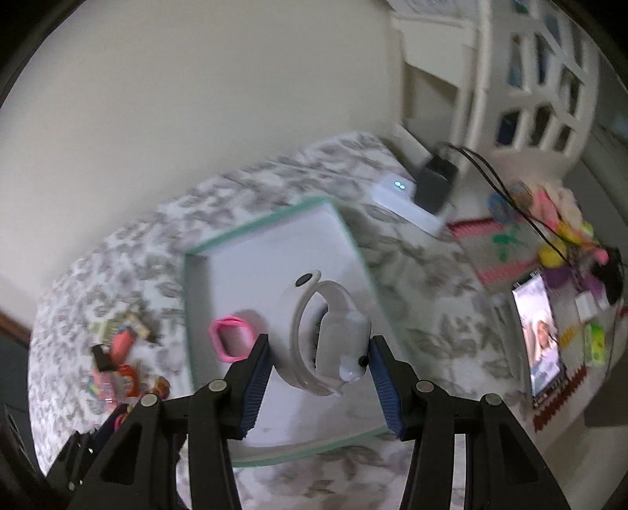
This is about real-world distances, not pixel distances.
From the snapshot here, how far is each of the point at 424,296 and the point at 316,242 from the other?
0.503ft

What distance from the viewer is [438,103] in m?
0.417

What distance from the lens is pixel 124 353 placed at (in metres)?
0.277

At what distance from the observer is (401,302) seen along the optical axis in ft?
0.874

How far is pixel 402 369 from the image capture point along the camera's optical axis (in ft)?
0.286

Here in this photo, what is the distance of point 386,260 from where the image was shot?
29.5cm

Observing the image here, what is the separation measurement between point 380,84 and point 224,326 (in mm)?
524

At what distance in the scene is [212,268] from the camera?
32.7 centimetres

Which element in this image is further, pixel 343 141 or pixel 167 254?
pixel 343 141

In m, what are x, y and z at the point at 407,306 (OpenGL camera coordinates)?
(0.102, -0.035, -0.263)

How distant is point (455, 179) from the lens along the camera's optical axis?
0.774 ft

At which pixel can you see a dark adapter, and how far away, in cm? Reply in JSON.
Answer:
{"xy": [436, 181], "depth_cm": 23.8}

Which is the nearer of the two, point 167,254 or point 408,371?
point 408,371

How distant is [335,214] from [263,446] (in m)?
0.300

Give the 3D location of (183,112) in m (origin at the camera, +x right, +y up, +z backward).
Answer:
(-0.253, 0.306, -0.322)

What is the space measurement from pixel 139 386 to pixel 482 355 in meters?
0.460

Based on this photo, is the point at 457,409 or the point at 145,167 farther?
the point at 145,167

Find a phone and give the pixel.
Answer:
[542,337]

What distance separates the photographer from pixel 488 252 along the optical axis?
0.289 metres
